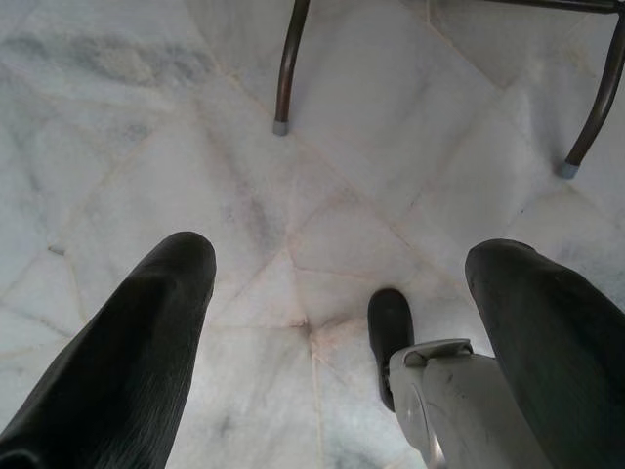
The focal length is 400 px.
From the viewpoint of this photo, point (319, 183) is sixty-four centimetres away.
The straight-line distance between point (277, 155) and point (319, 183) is eight centimetres.
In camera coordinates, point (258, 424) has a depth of sixty-two centimetres.
